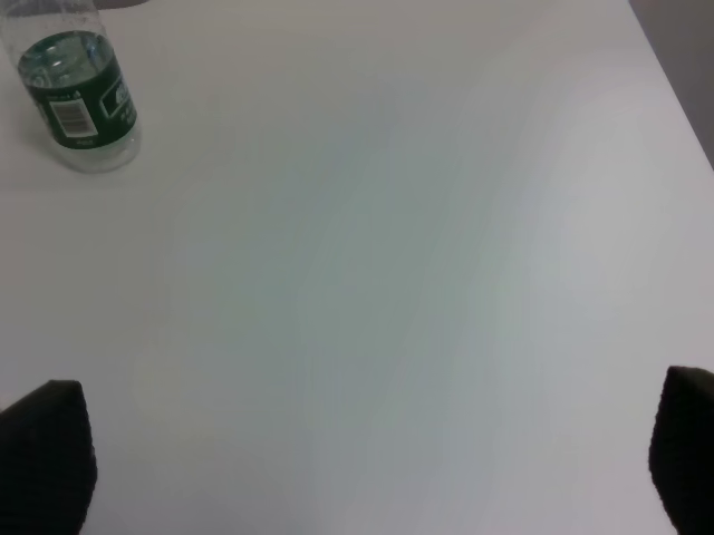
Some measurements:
Input: does the bottle located at x=56, y=41 fall within 180 millimeters of gripper tips
Output: no
